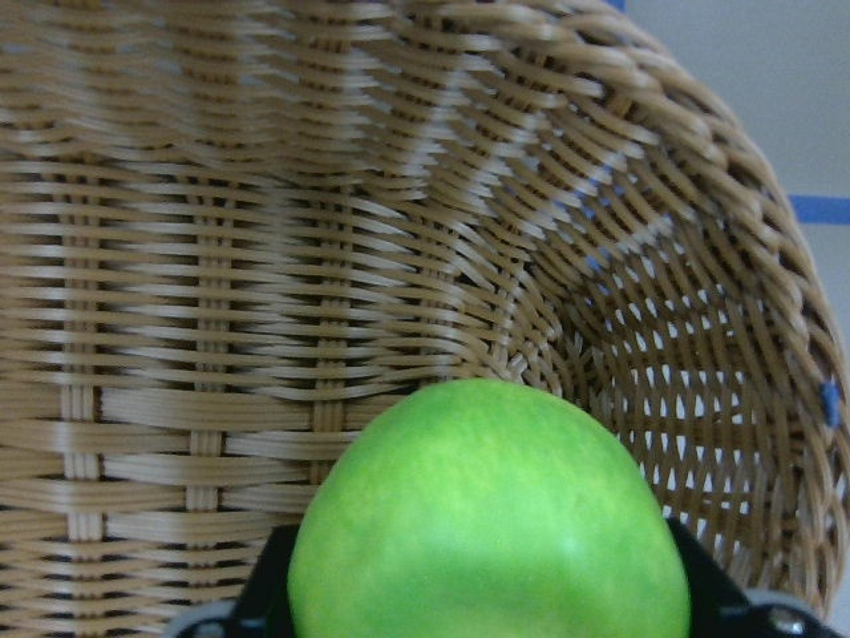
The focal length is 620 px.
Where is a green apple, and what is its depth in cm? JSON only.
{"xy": [485, 519], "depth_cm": 11.4}
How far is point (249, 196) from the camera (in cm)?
17.5
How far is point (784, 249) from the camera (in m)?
0.145
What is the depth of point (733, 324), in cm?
16.1
